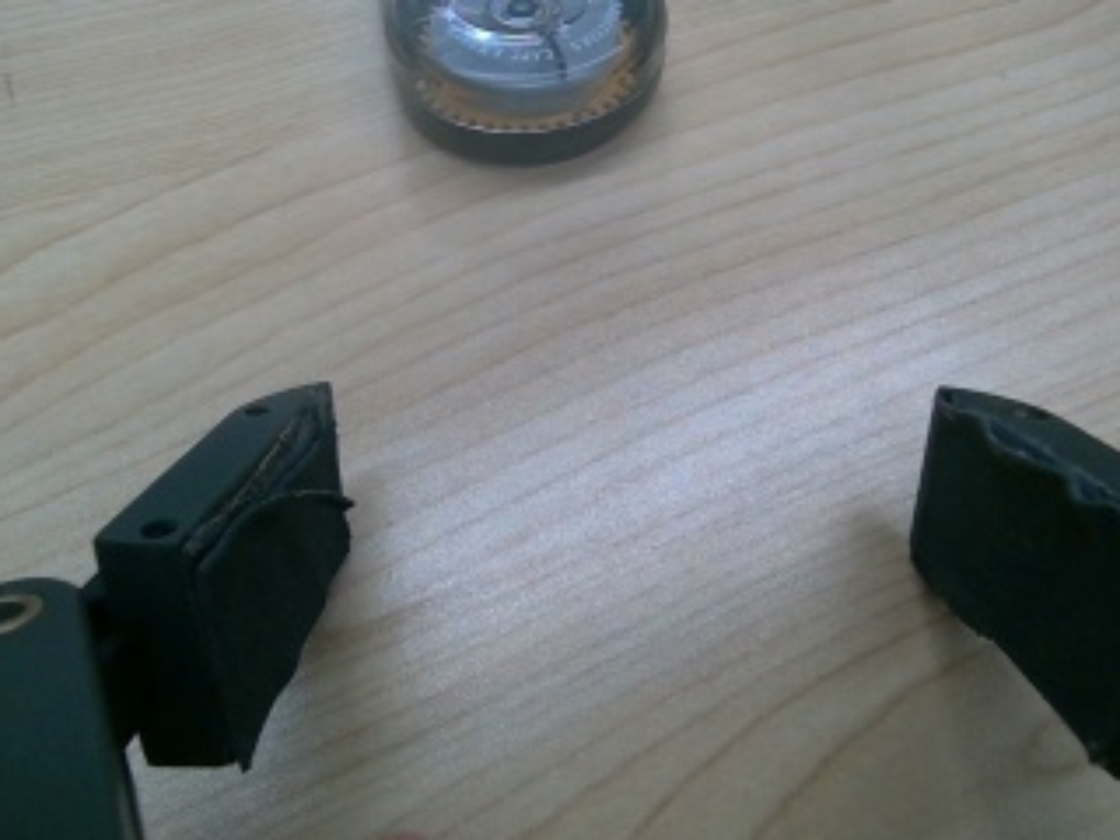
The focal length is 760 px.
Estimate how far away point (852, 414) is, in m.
0.111
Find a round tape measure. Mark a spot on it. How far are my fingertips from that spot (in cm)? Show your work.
Where the fingertips would meet: pixel (621, 433), depth ≈ 11.2 cm
Round tape measure: pixel (523, 68), depth ≈ 12.3 cm
Forward = object depth - fingertip depth = 12.3 - 11.2 = 1.1 cm
Right of the fingertips ≈ -1.5 cm
Down from the fingertips ≈ -5.9 cm
Straight-line distance = √(forward² + right² + down²) = √(1.1² + (-1.5)² + (-5.9)²) = 6.2 cm
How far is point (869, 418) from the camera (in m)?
0.111
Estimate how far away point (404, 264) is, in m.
0.124
